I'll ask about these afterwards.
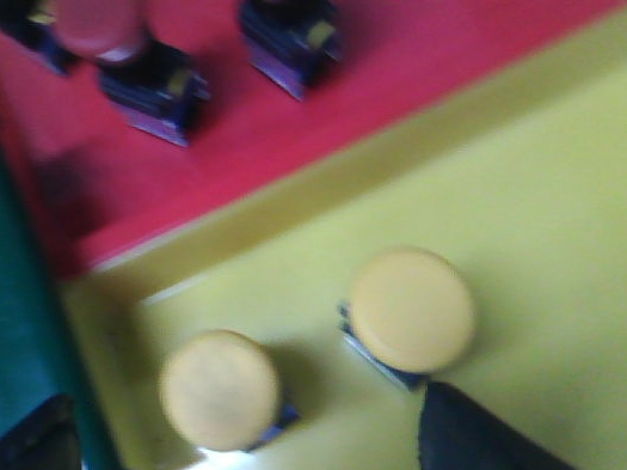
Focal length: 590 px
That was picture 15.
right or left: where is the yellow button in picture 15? left
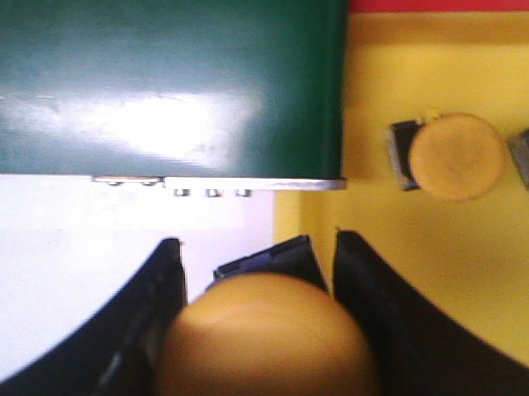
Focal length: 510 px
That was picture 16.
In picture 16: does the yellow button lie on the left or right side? right
